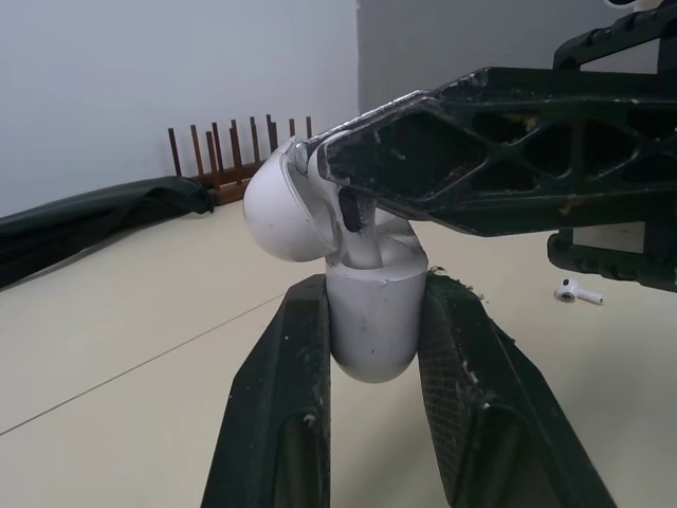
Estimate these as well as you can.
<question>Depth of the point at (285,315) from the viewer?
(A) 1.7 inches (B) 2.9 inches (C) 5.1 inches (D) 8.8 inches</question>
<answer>B</answer>
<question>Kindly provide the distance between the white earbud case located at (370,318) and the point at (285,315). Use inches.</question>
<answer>0.6 inches</answer>
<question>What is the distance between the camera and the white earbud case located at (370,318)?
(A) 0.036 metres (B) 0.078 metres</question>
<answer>B</answer>
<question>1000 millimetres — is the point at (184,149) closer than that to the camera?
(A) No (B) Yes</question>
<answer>B</answer>
